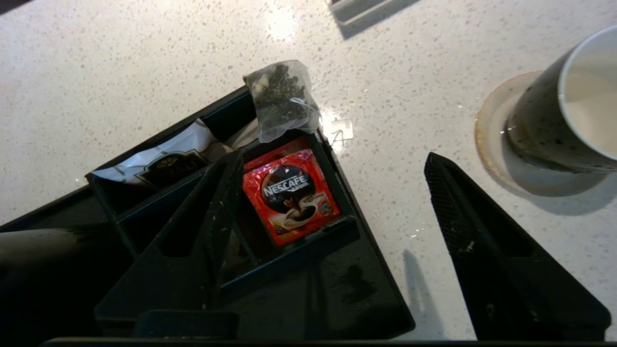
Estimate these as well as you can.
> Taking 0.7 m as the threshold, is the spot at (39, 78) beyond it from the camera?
No
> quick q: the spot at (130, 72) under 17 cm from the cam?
No
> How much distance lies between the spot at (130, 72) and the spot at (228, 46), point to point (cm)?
10.9
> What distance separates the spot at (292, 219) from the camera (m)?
0.255
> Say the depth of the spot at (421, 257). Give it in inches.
11.1
